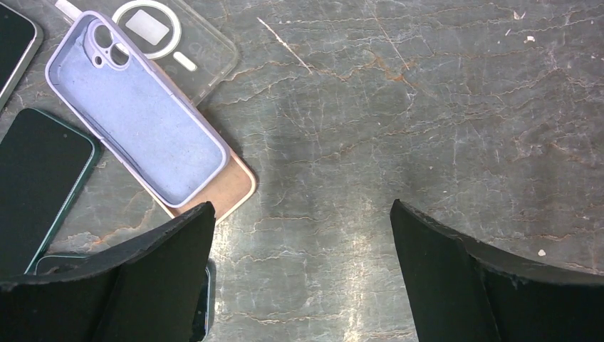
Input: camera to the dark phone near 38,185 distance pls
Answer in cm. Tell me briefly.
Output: The depth of the dark phone near 38,185 is 25.5 centimetres.
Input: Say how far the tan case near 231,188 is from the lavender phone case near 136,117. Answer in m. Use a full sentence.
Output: The estimated distance from the lavender phone case near 136,117 to the tan case near 231,188 is 0.095 metres.
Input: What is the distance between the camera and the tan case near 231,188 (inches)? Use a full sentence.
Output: Seen from the camera, the tan case near 231,188 lies at a depth of 10.6 inches.
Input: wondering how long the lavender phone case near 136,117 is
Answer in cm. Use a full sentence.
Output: Based on the photo, the length of the lavender phone case near 136,117 is estimated at 15.2 centimetres.
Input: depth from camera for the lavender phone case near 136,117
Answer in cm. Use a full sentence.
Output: Measured from the camera, the lavender phone case near 136,117 is 24.6 centimetres away.
